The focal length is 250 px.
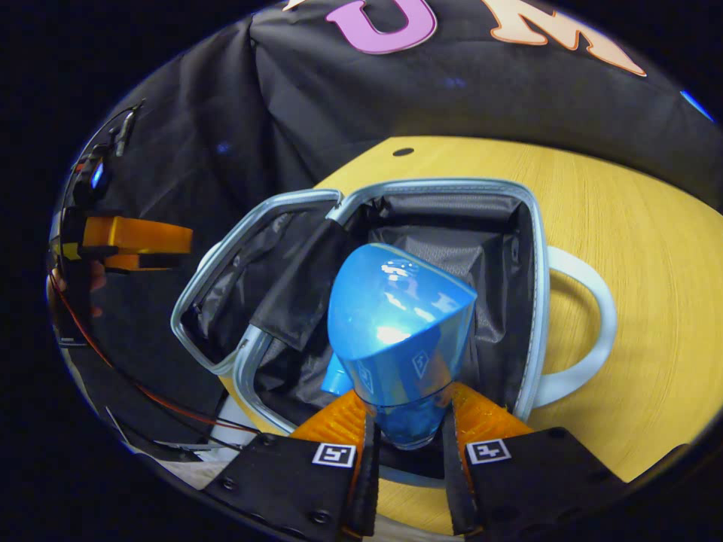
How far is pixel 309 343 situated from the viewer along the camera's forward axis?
0.239 m

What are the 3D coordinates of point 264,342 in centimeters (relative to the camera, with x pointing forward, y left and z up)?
(19.6, 8.8, -6.9)

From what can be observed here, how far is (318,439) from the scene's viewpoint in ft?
0.247

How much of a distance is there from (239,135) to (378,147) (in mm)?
532

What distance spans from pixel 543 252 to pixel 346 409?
0.186m

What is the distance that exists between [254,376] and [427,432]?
6.17 inches

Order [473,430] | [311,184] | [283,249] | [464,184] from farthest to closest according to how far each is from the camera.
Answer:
[311,184] → [283,249] → [464,184] → [473,430]

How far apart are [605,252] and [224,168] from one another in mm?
1062

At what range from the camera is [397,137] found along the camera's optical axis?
621 mm

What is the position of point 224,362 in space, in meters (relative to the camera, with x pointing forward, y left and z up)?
(0.189, 0.136, -0.094)

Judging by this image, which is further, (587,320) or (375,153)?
(375,153)

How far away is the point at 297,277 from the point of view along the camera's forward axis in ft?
0.768

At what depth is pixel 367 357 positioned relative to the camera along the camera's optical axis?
0.197 feet

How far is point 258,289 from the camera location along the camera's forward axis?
0.941 feet

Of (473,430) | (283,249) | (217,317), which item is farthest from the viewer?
(283,249)

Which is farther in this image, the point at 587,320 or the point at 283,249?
the point at 283,249

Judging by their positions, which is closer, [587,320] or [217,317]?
[587,320]

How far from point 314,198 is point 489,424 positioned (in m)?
0.386

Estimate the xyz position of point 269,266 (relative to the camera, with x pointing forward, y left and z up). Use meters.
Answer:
(0.317, 0.126, 0.008)

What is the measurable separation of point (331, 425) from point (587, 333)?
239mm

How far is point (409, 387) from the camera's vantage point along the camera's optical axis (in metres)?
0.065

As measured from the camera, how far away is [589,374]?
9.4 centimetres

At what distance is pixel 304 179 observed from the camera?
904 mm
